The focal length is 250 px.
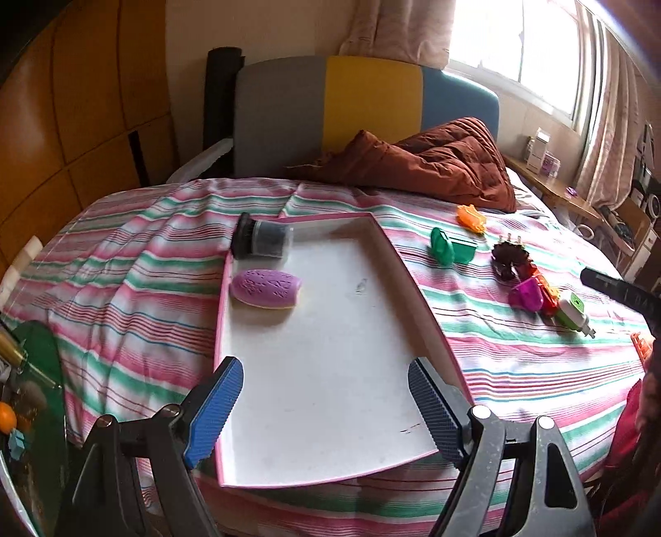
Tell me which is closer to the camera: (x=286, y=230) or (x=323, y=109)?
(x=286, y=230)

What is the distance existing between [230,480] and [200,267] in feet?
0.844

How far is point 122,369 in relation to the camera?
0.630 ft

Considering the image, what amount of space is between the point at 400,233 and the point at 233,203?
0.972 ft

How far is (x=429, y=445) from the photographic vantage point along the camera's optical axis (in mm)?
161

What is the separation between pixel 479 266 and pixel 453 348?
0.172 m

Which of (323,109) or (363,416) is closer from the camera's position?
(363,416)

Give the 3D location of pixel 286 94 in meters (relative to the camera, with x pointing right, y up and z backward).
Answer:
(-0.151, 0.759, -0.777)

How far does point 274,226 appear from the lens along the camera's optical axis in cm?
28.9

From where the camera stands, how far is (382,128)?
2.703ft

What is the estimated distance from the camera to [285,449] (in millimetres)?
163

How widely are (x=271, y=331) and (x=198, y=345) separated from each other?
7.6 centimetres

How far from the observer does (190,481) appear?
43 mm

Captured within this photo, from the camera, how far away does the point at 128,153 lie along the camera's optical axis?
0.769m

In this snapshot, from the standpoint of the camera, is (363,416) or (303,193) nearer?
(363,416)

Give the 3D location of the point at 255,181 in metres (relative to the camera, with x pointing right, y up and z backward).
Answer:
(-0.150, 0.228, -0.494)

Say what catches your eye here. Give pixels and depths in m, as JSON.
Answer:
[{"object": "pink-rimmed white tray", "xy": [331, 372], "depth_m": 0.210}, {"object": "black round brush", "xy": [261, 238], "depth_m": 0.283}, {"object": "purple oval brush", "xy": [265, 288], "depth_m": 0.241}]

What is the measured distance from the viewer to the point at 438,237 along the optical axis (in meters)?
0.320
